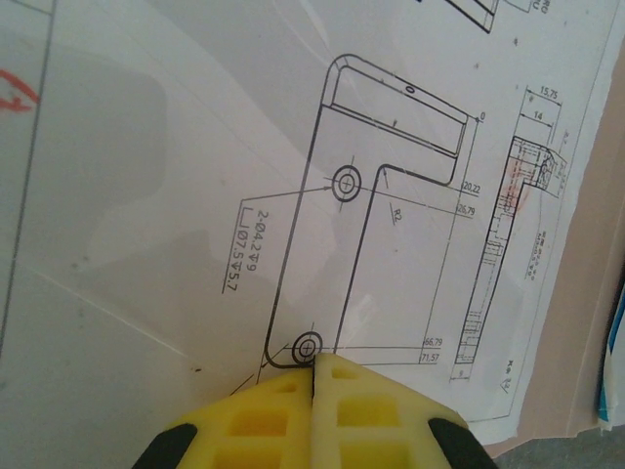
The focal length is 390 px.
Looking through the camera, the point at <577, 243> is about 146 mm away.
Given the point at <315, 105> and the point at <509, 134>, the farther one from the lens is the point at <509, 134>.
From the camera's viewpoint, the farther of the point at <16, 358> and the point at <528, 30> is the point at <528, 30>.
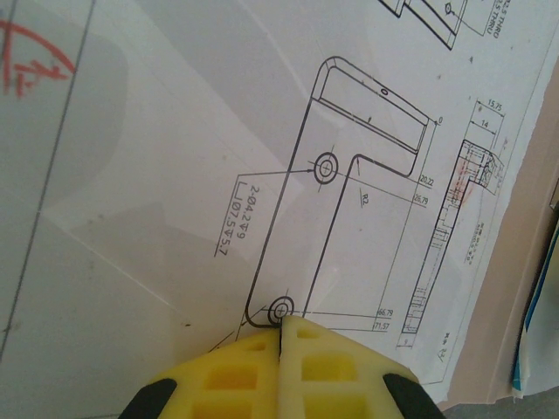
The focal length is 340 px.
Looking through the camera, the point at <177, 249> is about 71 mm away.
From the camera's viewpoint, the farther of the point at <411, 257> and the point at <108, 216> is the point at <411, 257>.
